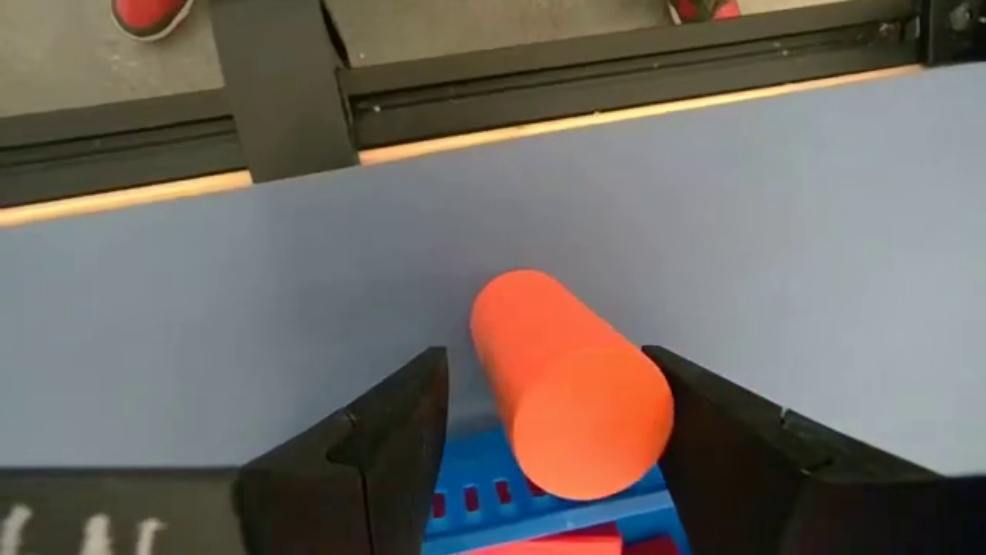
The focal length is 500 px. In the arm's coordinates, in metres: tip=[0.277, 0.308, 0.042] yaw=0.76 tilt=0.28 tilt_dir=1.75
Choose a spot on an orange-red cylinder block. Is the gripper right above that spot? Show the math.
Orange-red cylinder block: at (569, 378)
Where the gripper would land: (543, 362)
Gap right in the image ≈ -0.003 m
Gap up in the image ≈ 0.006 m, after correcting for the viewing angle (in raw pixels, the point is below the landing spot)
Image right, in the arm's axes = (cos(yaw), sin(yaw)) = (cos(0.76), sin(0.76)) = (0.725, 0.689)
Image up, in the arm's axes = (-sin(yaw), cos(yaw)) = (-0.689, 0.725)
Move = gap right · image right + gap up · image up = -0.003 · (0.725, 0.689) + 0.006 · (-0.689, 0.725) = (-0.006, 0.002) m
Goal = tip + move = (0.277, 0.308) + (-0.006, 0.002) = (0.271, 0.310) m
Distance to move = √((-0.006)² + 0.002²) = 0.006 m
Lined up (within 0.02 m)? 0.006 < 0.02, so yes
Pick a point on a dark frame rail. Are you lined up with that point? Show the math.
Dark frame rail: at (617, 70)
Where the gripper would land: (543, 362)
Gap right in the image ≈ 0.028 m
Gap up in the image ≈ 0.071 m
Image right, in the arm's axes = (cos(yaw), sin(yaw)) = (cos(0.76), sin(0.76)) = (0.725, 0.689)
Image up, in the arm's axes = (-sin(yaw), cos(yaw)) = (-0.689, 0.725)
Move = gap right · image right + gap up · image up = 0.028 · (0.725, 0.689) + 0.071 · (-0.689, 0.725) = (-0.029, 0.071) m
Goal = tip + move = (0.277, 0.308) + (-0.029, 0.071) = (0.248, 0.379) m
Distance to move = √((-0.029)² + 0.071²) = 0.077 m
Lined up (within 0.02 m)? 0.077 ≥ 0.02, so no
